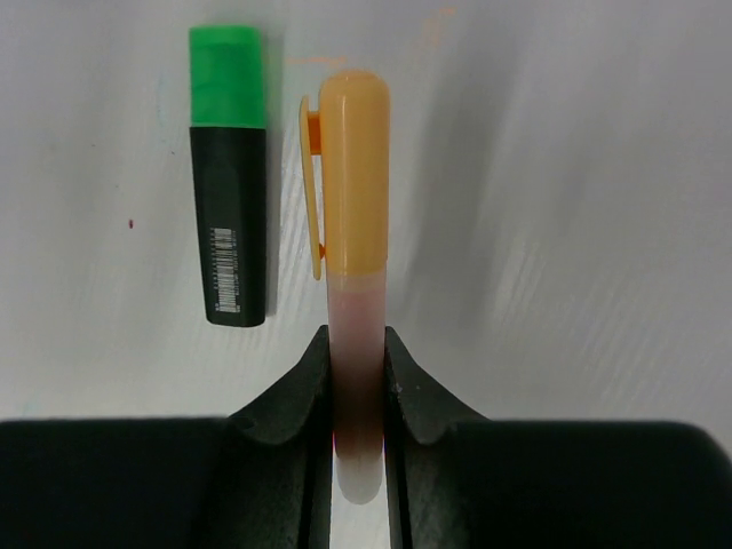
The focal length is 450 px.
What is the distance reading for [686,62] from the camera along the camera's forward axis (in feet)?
0.45

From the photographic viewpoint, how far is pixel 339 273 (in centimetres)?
10.0

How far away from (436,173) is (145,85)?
115 millimetres

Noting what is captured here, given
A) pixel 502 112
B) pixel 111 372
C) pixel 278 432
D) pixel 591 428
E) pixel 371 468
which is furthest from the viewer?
pixel 111 372

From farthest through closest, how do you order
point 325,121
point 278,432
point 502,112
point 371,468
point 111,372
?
point 111,372 → point 502,112 → point 371,468 → point 325,121 → point 278,432

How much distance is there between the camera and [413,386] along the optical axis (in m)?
0.10

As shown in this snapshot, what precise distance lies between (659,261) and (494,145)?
0.224ft

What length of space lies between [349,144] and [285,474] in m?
0.06

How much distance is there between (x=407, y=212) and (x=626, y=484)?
5.31 inches

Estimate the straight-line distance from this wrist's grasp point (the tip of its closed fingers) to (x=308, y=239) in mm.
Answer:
45

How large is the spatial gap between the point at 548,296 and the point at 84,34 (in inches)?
7.86

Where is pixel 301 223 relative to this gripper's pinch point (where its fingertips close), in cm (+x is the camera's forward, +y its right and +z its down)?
(2.0, -2.2, -4.1)

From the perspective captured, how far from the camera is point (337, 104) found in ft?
0.29

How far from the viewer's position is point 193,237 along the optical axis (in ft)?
0.58

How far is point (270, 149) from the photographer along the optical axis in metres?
0.17

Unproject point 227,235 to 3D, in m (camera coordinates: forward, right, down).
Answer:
(0.161, -0.049, -0.015)

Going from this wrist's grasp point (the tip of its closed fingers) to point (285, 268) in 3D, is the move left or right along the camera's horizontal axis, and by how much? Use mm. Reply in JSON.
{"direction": "left", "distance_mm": 29}

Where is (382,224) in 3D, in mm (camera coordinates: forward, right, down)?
(98, 4, -11)

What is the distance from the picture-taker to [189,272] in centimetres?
18.2

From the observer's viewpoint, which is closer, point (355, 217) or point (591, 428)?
point (591, 428)

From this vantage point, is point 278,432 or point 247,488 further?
point 278,432

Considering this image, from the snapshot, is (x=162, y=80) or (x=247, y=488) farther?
(x=162, y=80)

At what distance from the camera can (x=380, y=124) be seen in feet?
0.29

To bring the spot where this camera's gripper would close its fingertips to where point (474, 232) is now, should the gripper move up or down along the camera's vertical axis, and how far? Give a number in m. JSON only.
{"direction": "up", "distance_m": 0.036}

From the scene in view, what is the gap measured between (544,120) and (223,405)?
0.550 ft

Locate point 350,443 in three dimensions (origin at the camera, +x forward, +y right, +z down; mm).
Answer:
(114, -3, 43)

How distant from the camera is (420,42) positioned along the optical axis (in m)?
0.15
